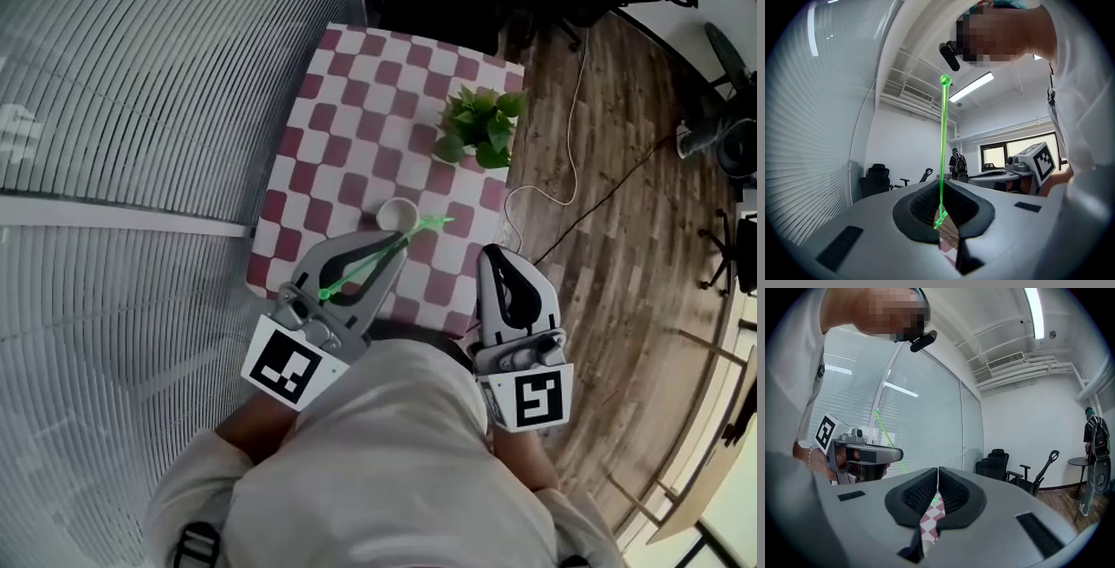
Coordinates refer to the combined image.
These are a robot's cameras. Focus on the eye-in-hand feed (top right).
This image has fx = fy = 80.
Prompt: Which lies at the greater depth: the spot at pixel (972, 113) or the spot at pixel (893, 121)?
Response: the spot at pixel (972, 113)

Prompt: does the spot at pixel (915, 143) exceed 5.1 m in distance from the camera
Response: no

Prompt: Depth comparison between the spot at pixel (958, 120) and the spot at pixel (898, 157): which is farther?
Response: the spot at pixel (958, 120)

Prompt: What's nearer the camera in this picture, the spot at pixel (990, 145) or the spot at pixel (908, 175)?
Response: the spot at pixel (908, 175)

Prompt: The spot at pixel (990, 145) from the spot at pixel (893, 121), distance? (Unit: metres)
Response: 3.28 m

